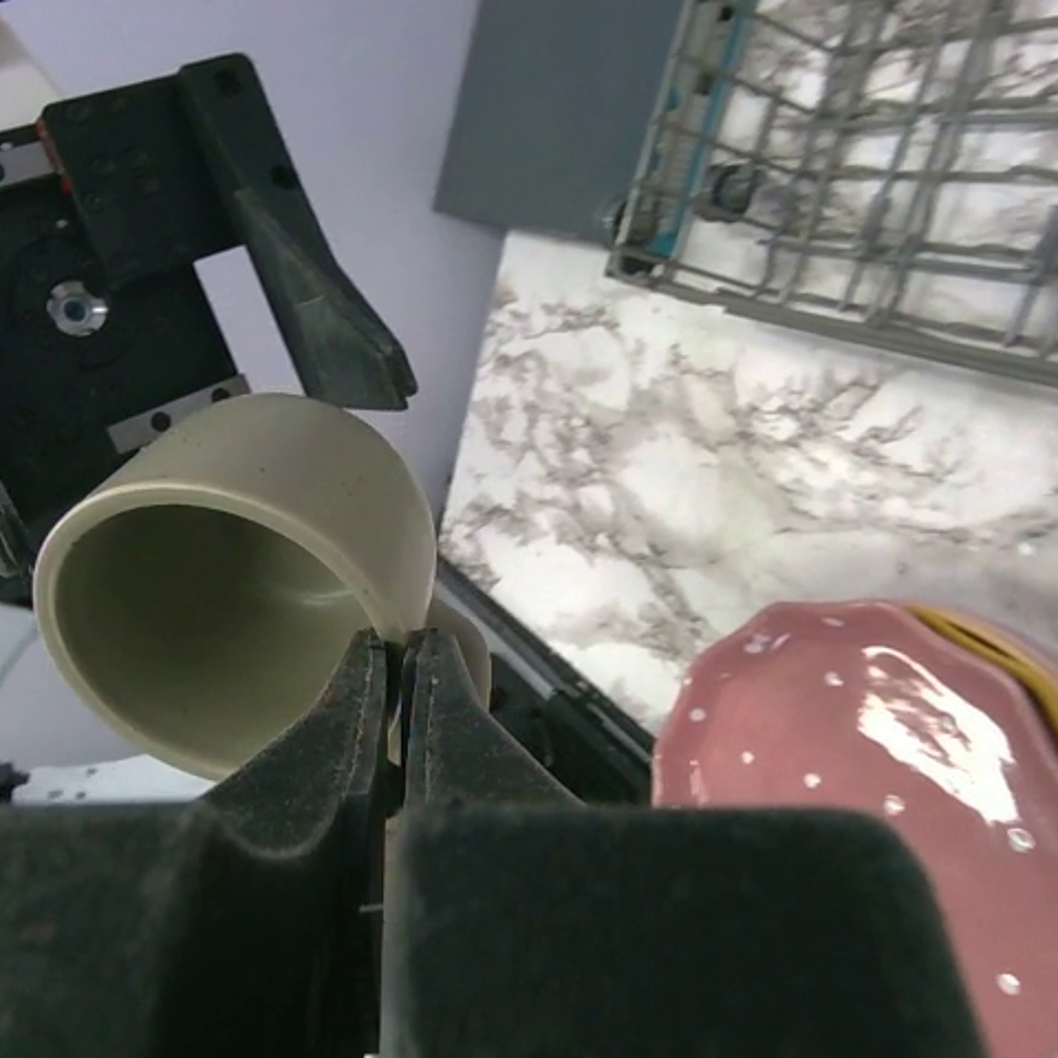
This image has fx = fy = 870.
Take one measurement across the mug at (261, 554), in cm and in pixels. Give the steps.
Real size ≈ 7.2 cm
Endpoints: (78, 693), (395, 453)
Size in pixels = √((395 - 78)² + (693 - 453)²) = 398 px
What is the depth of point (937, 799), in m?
0.305
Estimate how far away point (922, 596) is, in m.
0.368
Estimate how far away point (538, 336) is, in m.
0.661
